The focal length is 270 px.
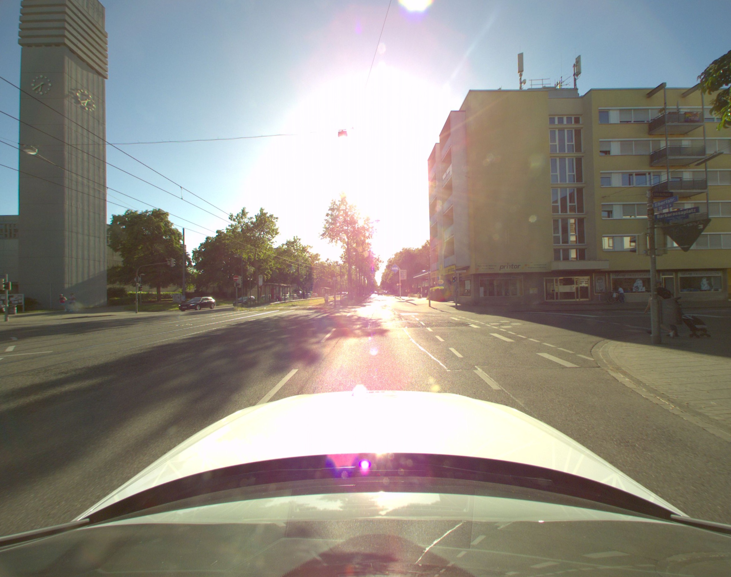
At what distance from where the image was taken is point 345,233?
1334 inches

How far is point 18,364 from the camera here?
229 inches

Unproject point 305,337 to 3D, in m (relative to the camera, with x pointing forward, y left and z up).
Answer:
(8.81, 2.12, -1.60)

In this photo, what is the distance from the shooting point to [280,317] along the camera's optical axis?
1619cm

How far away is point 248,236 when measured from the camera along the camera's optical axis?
3299 cm

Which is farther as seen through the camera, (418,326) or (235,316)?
(235,316)

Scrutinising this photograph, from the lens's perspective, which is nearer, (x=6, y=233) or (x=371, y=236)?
(x=371, y=236)

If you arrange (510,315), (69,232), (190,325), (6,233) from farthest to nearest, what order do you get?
1. (6,233)
2. (69,232)
3. (510,315)
4. (190,325)

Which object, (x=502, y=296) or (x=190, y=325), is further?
(x=502, y=296)

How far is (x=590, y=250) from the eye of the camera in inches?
1039

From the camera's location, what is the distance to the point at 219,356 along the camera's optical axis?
6303 millimetres

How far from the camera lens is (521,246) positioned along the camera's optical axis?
2553 cm

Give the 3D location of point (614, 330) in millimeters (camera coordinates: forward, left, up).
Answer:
(9551, -8499, -1491)

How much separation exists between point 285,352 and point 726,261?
40.9 metres

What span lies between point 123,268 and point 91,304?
15200mm

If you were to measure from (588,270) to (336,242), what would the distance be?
28.8 metres

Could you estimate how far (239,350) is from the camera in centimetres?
693

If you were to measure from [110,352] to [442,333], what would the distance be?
934cm

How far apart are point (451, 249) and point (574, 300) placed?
1234cm

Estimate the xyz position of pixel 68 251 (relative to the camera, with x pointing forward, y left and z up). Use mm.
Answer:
(31774, 35039, 4060)

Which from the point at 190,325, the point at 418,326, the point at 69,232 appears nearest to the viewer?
the point at 418,326

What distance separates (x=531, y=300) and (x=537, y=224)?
711 centimetres

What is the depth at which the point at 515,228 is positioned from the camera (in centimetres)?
2555
